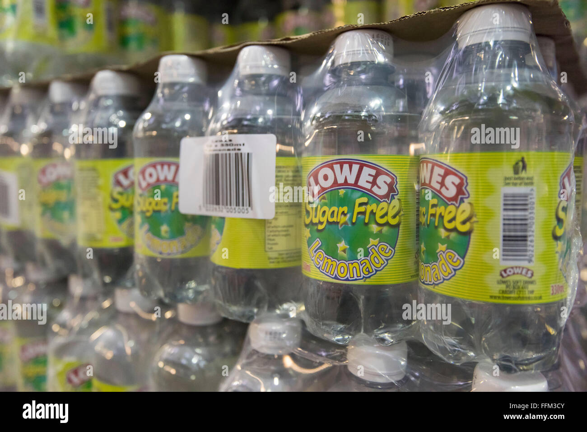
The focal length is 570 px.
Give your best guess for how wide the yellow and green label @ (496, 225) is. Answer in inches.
3 in

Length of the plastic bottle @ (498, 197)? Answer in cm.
16 cm

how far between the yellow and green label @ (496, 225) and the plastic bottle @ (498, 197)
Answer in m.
0.01 m

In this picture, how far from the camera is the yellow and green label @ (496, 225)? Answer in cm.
23 cm

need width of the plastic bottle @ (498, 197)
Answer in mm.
64 mm

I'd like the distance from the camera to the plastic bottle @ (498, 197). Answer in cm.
23 cm

